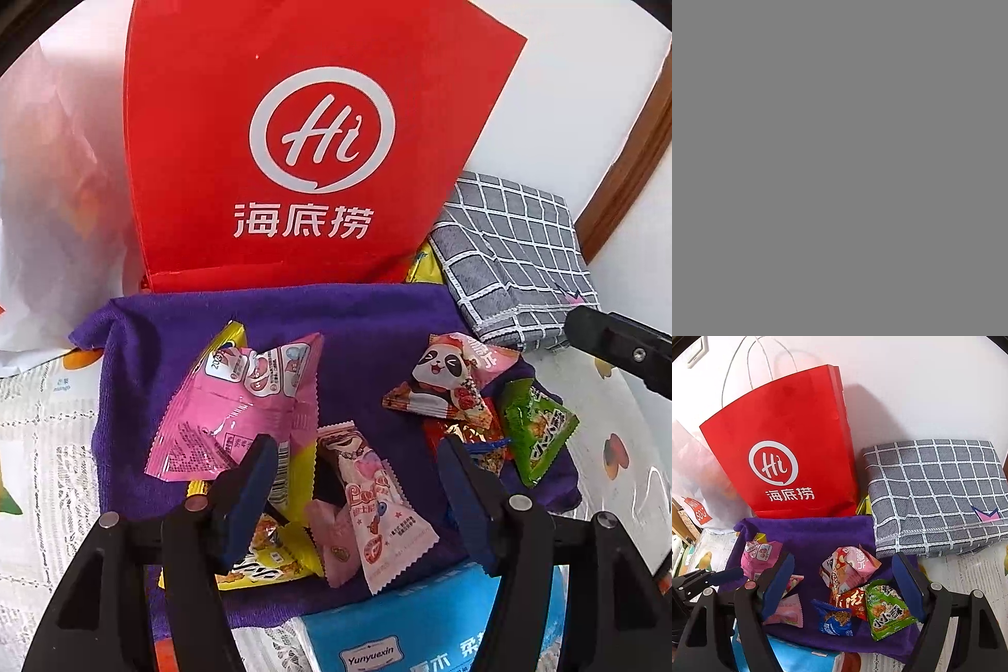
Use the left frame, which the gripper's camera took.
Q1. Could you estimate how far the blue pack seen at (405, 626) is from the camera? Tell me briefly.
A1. Somewhere near 9.3 cm.

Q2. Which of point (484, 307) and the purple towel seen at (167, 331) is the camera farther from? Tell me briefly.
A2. That's point (484, 307).

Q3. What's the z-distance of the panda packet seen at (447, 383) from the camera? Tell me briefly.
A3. About 20.3 cm.

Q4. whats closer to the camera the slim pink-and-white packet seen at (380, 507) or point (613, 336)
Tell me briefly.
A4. Point (613, 336) sits closer.

